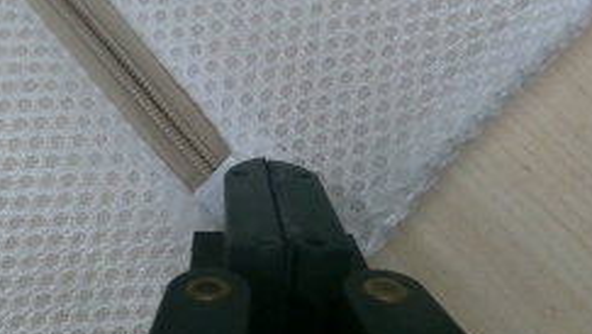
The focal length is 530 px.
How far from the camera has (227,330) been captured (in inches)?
2.33

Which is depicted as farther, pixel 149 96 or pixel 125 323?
pixel 149 96

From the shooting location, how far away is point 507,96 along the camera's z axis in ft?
0.375

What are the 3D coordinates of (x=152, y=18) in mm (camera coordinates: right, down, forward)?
(-32, -33, 115)

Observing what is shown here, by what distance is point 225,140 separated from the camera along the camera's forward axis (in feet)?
0.340

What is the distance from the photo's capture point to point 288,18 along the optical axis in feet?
0.380

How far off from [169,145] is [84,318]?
39 mm

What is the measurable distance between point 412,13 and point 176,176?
0.197ft

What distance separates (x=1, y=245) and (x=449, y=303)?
95 millimetres

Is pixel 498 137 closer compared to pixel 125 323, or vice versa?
pixel 125 323

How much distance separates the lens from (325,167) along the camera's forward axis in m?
0.100

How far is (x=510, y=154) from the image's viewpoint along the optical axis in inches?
4.48

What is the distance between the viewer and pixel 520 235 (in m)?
0.112

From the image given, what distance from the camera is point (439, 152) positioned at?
0.113 metres

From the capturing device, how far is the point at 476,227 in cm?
11.2

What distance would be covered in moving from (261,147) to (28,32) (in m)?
0.062

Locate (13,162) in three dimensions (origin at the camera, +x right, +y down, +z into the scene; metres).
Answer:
(-0.063, -0.001, 0.111)

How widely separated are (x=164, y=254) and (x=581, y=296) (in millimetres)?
81

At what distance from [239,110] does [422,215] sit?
4.3 centimetres

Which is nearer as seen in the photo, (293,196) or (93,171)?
(293,196)

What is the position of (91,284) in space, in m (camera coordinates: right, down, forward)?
(-0.039, 0.022, 0.095)
